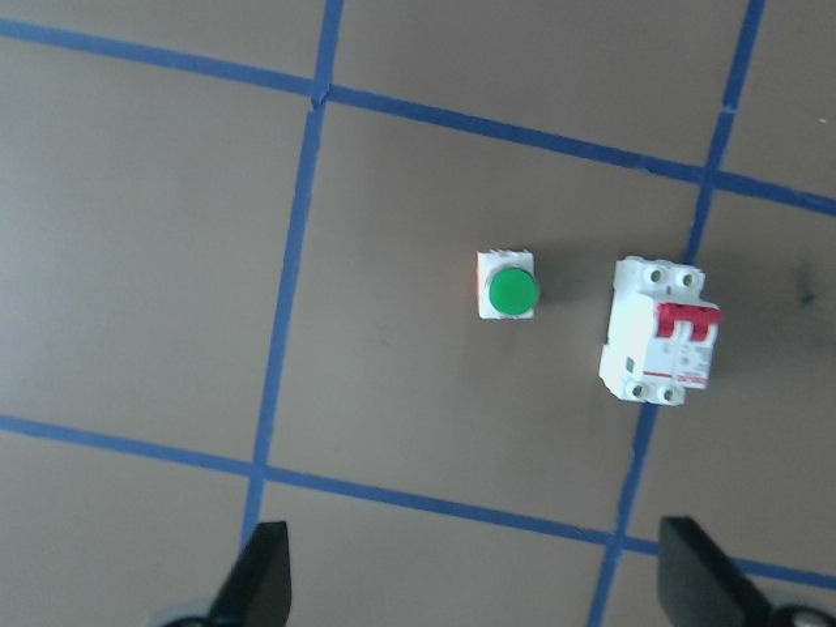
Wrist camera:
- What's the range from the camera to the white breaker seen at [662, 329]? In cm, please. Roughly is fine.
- Around 35 cm
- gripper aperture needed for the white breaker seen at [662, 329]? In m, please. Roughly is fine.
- Around 0.06 m
